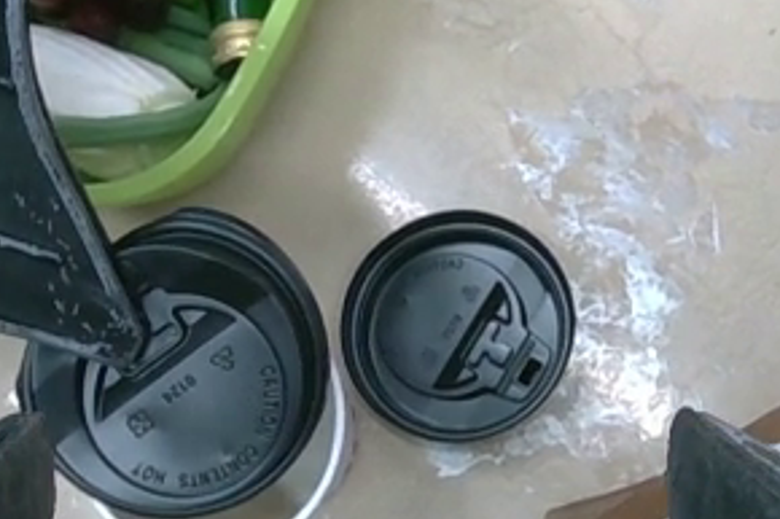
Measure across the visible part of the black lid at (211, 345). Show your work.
Real size ~ 8.7 cm
Edge pixels: (88, 491), (285, 259)
Size in the image = sqrt((285 - 88)**2 + (491 - 259)**2) = 304 px
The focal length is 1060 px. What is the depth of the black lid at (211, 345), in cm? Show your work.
Depth = focal length * real size / size in the image = 1060 * 8.7 / 304 = 30.3 cm
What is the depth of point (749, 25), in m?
0.437
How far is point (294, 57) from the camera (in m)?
0.464
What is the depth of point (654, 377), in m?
0.417
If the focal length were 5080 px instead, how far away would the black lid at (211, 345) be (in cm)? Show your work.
Depth = focal length * real size / size in the image = 5080 * 8.7 / 304 = 145.4 cm
